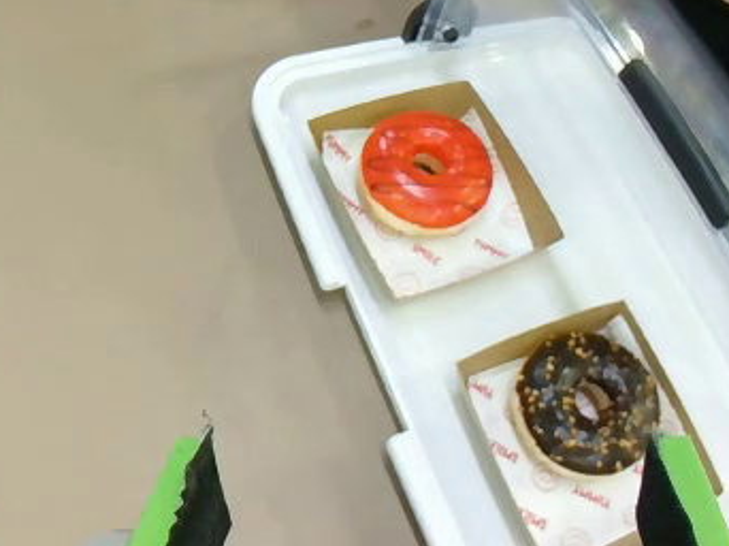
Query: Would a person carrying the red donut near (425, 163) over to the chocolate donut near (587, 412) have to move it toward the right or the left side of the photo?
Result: right
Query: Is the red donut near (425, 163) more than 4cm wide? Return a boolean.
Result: true
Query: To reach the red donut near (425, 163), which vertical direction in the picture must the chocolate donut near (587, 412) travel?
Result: up
